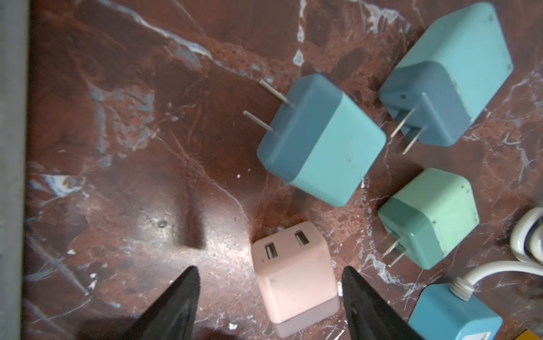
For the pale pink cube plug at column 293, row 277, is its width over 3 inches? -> No.
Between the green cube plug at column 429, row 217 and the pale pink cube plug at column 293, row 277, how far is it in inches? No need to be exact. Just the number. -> 3
